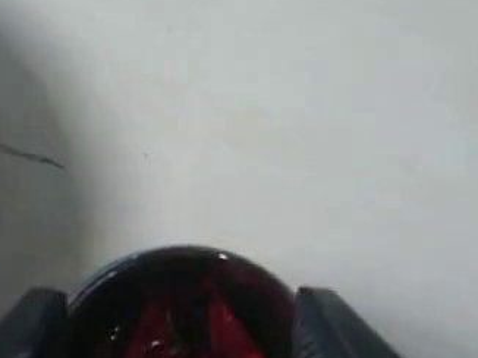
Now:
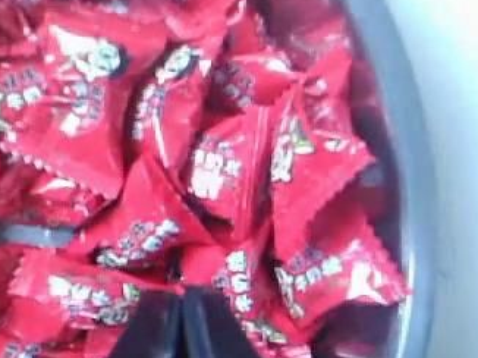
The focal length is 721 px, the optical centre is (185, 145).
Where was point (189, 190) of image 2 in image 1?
out of view
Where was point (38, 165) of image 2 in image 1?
out of view
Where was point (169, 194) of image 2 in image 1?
out of view
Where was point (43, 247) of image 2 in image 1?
out of view
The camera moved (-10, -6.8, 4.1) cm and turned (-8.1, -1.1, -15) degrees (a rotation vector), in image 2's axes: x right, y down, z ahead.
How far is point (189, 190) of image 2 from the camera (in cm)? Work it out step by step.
Same point in image 1: out of view, so can't triangulate
Estimated depth ≈ 17.0 cm
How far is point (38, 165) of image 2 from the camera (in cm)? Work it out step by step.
Same point in image 1: out of view, so can't triangulate
Estimated depth ≈ 16.8 cm
